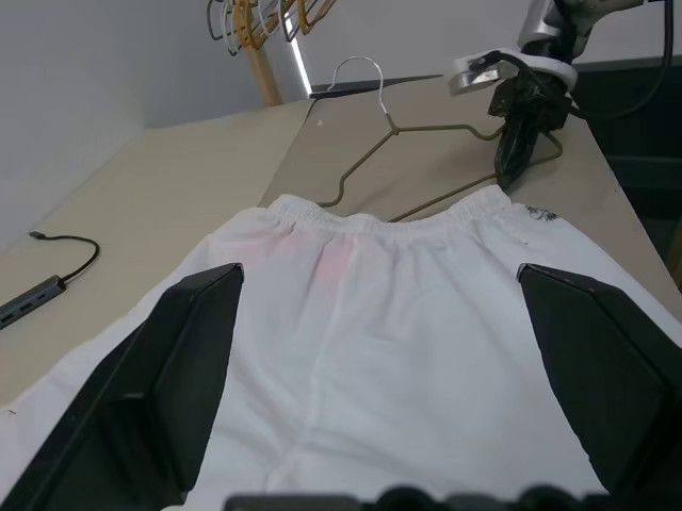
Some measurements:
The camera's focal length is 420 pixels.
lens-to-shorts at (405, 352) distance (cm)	29.8
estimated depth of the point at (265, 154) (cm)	63.9
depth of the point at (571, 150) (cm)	44.1
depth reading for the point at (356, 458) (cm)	25.4
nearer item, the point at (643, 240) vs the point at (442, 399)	point at (442, 399)
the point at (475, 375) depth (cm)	27.3
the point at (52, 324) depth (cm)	44.5
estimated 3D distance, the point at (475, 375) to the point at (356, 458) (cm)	9.3
